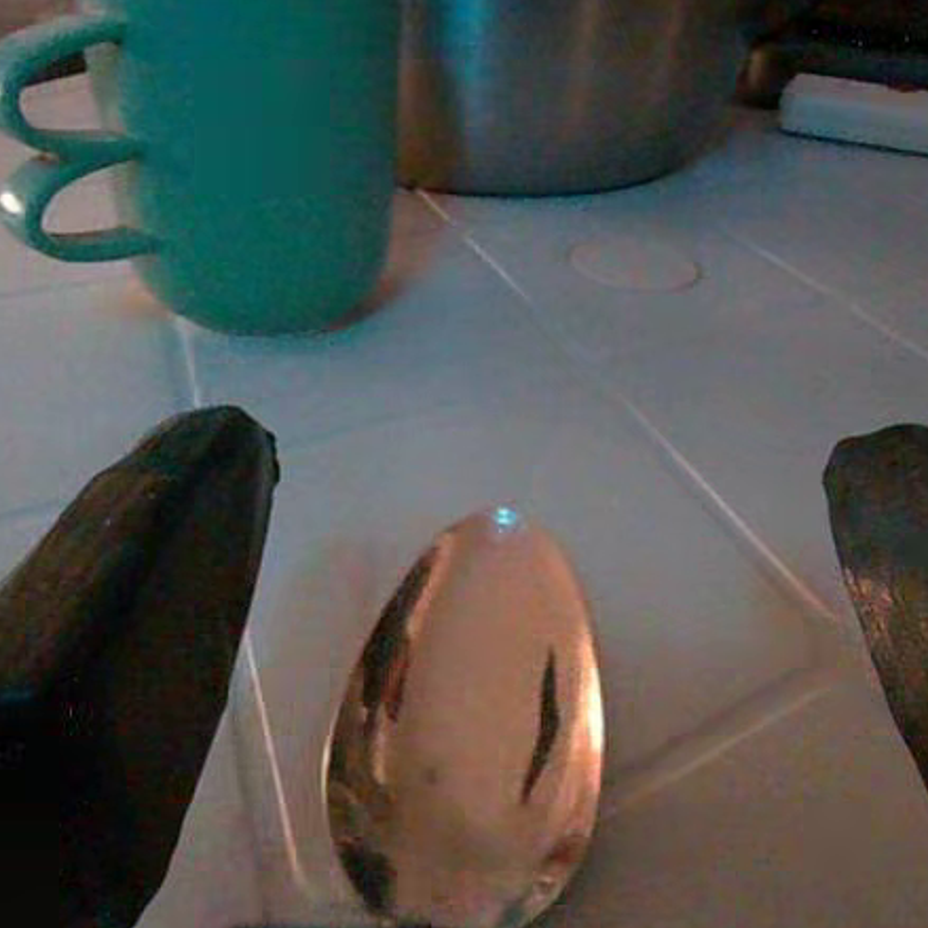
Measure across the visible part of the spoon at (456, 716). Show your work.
True size ≈ 3.9 cm
Opposite edges: (348, 682), (604, 763)
Apparent size = √((604 − 348)² + (763 − 682)²) = 269 px
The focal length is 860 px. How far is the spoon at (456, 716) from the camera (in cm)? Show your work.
Depth = focal length × true size / apparent size = 860 × 3.9 / 269 = 12.5 cm
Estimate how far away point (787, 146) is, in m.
0.446
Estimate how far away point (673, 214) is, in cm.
35.0
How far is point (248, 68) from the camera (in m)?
0.188
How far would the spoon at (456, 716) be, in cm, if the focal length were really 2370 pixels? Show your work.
Depth = focal length × true size / apparent size = 2370 × 3.9 / 269 = 34.4 cm
